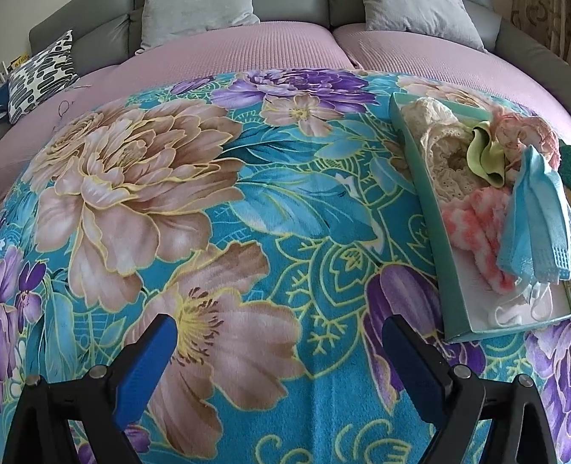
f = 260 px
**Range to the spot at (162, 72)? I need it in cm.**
41

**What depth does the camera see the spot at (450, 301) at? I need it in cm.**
12

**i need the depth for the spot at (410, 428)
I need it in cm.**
10

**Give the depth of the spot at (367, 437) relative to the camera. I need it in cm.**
10

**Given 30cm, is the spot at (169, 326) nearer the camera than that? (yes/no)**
yes

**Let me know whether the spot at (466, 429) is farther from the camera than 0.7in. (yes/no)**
yes

